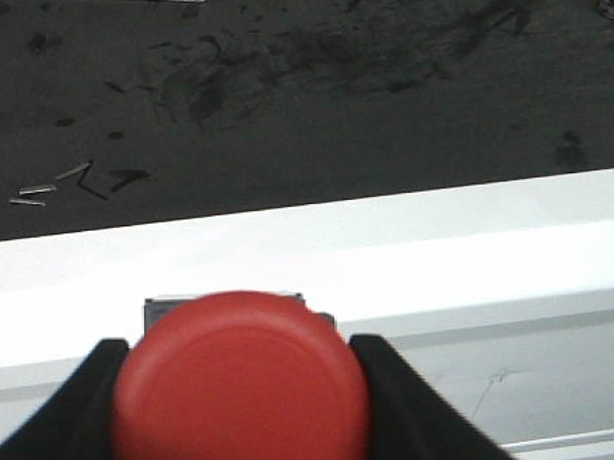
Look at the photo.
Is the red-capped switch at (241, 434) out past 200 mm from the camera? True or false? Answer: false
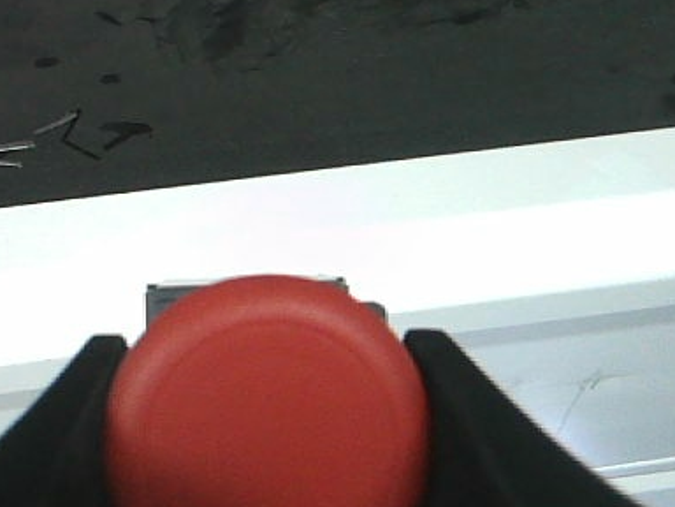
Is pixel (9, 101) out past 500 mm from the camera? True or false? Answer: false
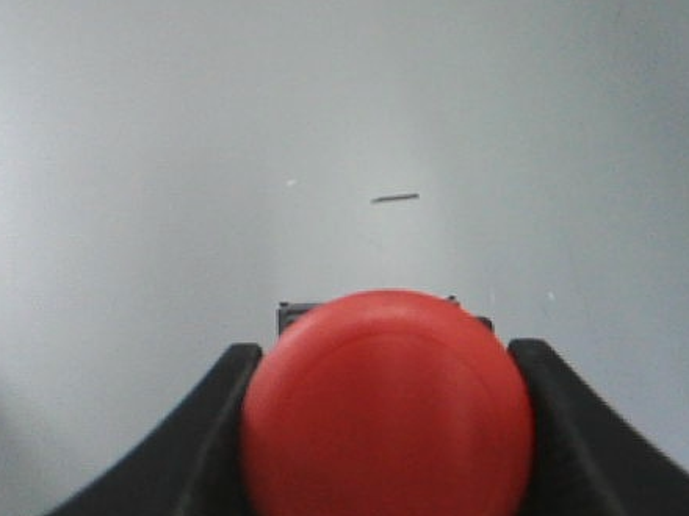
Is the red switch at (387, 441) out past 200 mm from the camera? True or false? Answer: false
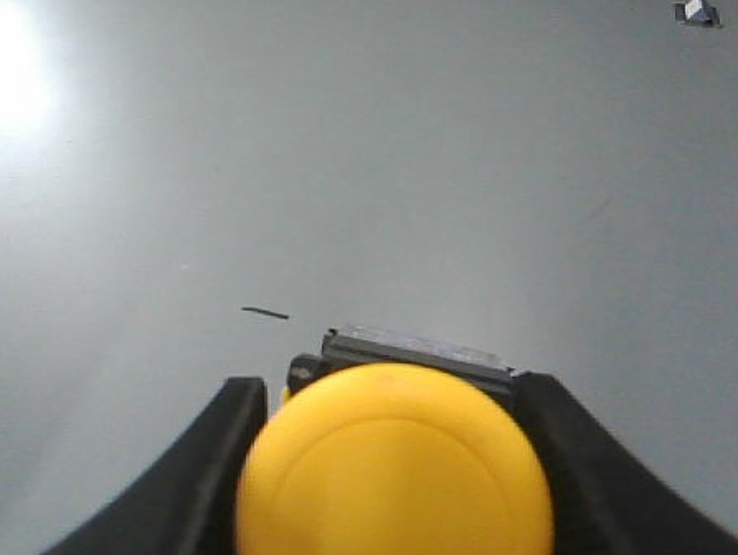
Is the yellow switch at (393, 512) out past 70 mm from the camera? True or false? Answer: true
